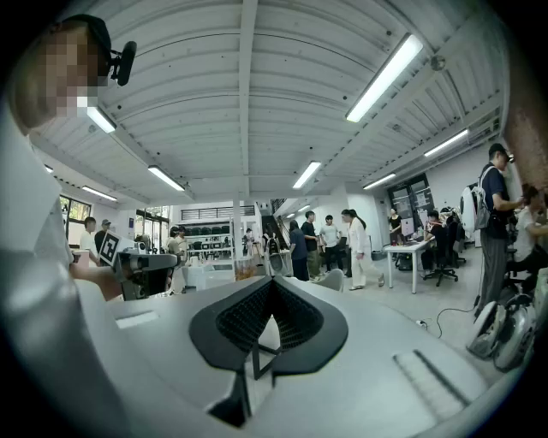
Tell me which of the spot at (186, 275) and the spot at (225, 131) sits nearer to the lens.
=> The spot at (225, 131).
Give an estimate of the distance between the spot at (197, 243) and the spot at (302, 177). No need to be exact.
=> 354 cm.
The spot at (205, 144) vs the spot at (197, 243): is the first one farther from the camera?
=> Nope.
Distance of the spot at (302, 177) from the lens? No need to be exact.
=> 281 cm.
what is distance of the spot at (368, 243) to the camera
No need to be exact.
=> 208 cm.
